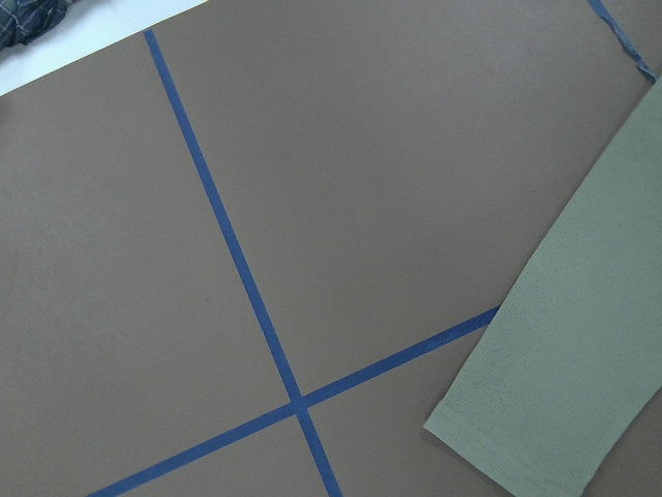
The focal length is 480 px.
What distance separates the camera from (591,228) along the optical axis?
1.321ft

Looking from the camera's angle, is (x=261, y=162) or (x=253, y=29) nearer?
(x=261, y=162)

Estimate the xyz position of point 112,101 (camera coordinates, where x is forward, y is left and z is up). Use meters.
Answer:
(0.473, 0.216, 0.147)

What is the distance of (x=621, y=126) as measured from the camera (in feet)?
1.38

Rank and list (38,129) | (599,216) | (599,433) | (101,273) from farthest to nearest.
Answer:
(38,129), (101,273), (599,216), (599,433)

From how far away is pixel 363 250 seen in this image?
41.7 cm

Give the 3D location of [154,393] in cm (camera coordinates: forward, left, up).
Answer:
(40.5, 14.9, -12.0)

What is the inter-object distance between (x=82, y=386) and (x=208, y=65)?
1.044ft

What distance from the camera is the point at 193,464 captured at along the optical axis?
0.39m

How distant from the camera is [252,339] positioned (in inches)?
16.06

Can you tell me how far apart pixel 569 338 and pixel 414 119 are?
229mm

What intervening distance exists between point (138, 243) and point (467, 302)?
11.59 inches

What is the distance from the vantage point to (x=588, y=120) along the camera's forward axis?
42.6cm

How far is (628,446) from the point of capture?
36.3 cm

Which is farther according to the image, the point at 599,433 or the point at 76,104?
the point at 76,104

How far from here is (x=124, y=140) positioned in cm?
46.2

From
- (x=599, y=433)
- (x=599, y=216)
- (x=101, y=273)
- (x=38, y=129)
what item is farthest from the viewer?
(x=38, y=129)

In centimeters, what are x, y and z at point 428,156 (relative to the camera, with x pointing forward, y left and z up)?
(43.1, -8.7, 8.5)

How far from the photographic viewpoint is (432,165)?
42.9 centimetres

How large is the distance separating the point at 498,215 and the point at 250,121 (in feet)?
0.79

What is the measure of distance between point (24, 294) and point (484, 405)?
1.350 ft

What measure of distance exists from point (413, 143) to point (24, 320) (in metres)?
0.38

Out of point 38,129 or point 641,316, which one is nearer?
point 641,316
